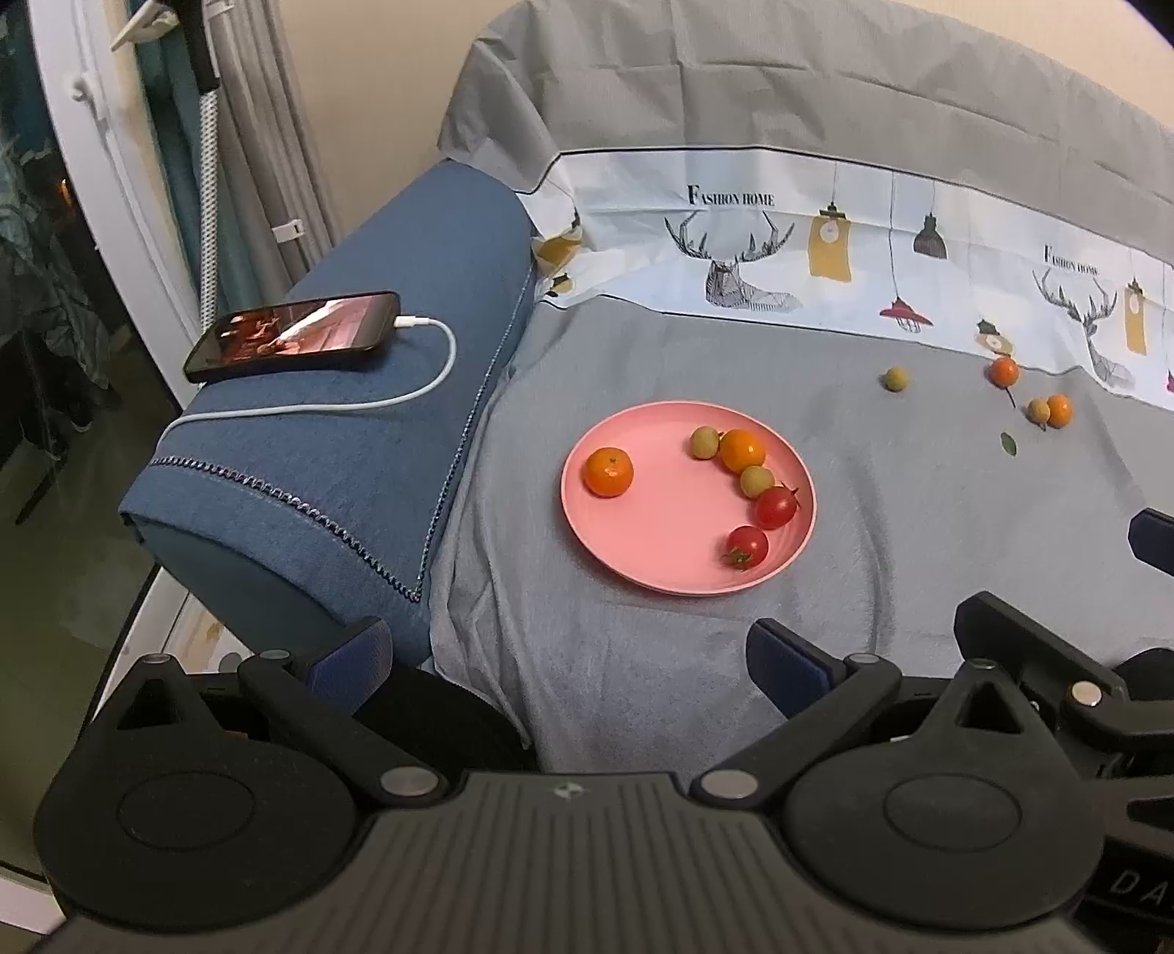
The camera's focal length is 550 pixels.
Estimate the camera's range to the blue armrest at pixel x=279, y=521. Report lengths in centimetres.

26.1

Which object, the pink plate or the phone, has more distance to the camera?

pink plate

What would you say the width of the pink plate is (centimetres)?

20.0

